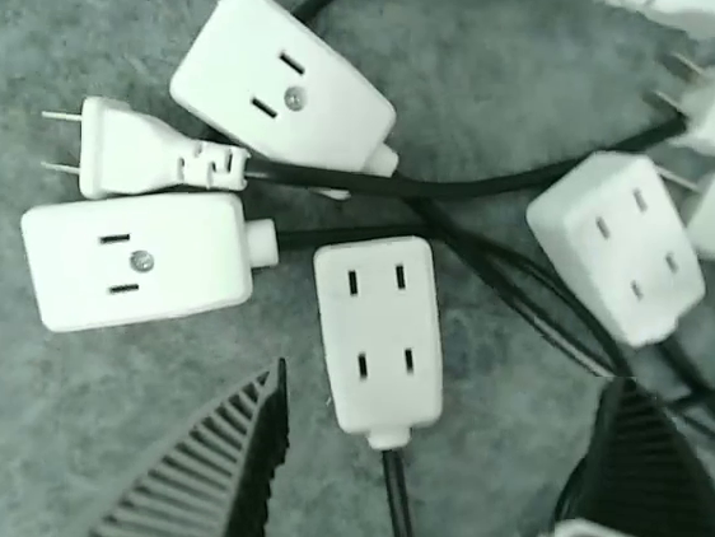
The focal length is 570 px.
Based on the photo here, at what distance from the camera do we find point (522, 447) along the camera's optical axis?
0.176 metres

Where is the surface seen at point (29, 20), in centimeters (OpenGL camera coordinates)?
(-8.2, 6.2, -14.4)

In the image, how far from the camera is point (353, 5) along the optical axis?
6.17 inches

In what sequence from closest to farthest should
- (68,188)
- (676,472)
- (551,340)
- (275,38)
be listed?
(676,472)
(275,38)
(68,188)
(551,340)

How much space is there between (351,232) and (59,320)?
76 millimetres

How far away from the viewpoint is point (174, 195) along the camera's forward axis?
0.136m

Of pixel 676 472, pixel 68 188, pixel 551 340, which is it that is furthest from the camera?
pixel 551 340

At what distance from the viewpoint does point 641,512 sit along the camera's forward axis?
7.7 cm

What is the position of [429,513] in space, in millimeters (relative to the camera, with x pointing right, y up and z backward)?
(22, -74, -173)

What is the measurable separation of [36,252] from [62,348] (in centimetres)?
3.4

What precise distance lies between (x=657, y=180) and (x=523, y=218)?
36 millimetres

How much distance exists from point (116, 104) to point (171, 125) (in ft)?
0.056

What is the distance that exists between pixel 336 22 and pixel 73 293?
97mm

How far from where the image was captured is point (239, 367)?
16.0 centimetres

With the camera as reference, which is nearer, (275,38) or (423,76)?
(275,38)

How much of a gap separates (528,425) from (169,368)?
0.107m

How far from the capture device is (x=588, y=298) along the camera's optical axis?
16.2cm

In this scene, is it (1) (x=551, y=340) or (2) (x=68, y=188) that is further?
(1) (x=551, y=340)

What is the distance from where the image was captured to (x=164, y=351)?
0.515ft

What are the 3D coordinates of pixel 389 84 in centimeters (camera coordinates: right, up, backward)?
(0.9, 5.1, -16.0)

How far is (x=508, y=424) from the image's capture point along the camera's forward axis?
175 mm

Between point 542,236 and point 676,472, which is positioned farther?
point 542,236

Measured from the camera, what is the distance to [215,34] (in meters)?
0.124
